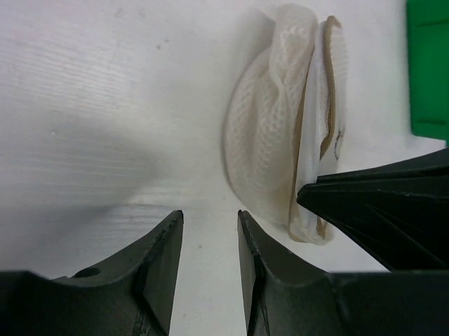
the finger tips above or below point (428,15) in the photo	below
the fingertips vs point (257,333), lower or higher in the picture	higher
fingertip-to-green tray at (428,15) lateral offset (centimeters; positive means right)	+26.1
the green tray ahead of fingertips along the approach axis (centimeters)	29.1
